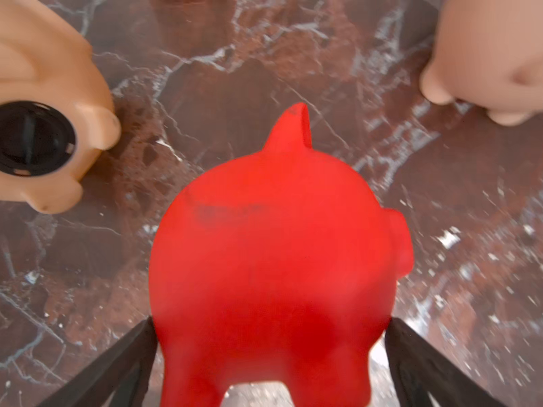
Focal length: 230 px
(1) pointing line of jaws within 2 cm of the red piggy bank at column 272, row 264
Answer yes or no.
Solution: no
